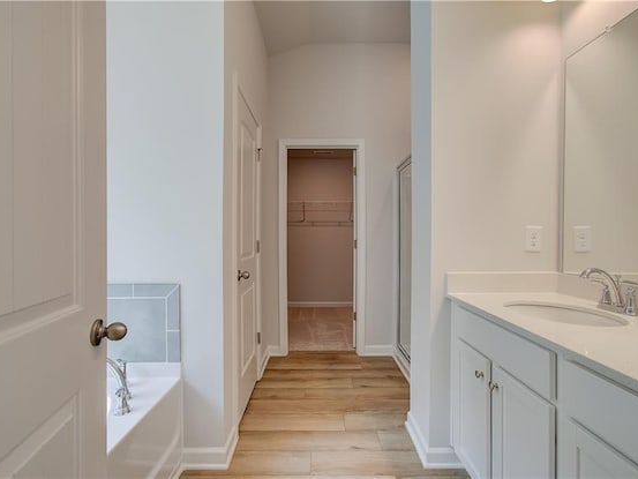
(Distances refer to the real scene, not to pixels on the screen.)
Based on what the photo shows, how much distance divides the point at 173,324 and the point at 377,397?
150 cm

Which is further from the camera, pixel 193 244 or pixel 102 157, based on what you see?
pixel 193 244

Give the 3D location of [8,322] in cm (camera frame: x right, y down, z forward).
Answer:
(-47, 13, 50)

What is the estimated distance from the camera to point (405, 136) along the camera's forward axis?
312 centimetres

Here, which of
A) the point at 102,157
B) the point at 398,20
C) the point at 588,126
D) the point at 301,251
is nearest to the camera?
the point at 102,157

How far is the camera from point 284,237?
3.10 m

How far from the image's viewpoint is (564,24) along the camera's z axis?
1.60 m

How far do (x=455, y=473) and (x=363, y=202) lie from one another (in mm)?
2118

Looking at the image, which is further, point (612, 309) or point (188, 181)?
point (188, 181)

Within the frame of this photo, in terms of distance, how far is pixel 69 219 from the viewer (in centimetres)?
65

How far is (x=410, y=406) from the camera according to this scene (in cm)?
210

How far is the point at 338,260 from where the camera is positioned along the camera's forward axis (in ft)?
18.0

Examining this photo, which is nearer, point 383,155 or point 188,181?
point 188,181

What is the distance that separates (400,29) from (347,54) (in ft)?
1.66

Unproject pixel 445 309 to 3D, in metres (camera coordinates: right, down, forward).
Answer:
(0.62, 0.34, 1.62)

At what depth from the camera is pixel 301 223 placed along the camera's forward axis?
542cm

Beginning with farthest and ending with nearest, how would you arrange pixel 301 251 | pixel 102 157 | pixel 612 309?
1. pixel 301 251
2. pixel 612 309
3. pixel 102 157

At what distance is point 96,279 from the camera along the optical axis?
2.45ft

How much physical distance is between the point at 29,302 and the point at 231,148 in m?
1.33

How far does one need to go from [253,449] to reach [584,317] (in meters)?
1.67

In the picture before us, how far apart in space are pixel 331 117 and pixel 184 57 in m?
1.73

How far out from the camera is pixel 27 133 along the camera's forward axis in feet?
1.76

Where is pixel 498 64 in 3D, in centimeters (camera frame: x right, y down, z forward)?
(88, -86, 162)
